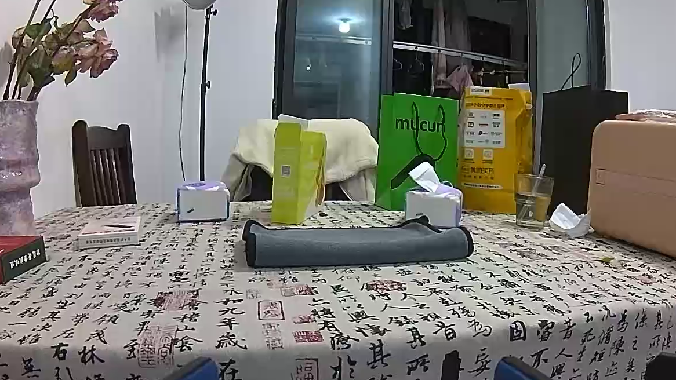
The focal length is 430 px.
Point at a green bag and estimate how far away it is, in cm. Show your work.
Position in the image: (415, 125)
Endpoints: (378, 151), (456, 154)
Size in pixels = √((456 − 378)² + (154 − 151)²) = 78 px
True size ≈ 18.7 cm
Distance = focal length × true size / size in pixels = 430 × 18.7 / 78 = 103.1 cm
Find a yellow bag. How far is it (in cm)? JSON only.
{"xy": [496, 117], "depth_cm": 97.2}
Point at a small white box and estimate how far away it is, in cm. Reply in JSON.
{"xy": [200, 201], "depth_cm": 77.1}
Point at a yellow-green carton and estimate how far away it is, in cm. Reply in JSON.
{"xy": [300, 151], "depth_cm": 74.3}
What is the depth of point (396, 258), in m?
0.545
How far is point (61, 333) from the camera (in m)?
0.297
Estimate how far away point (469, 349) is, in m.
0.351
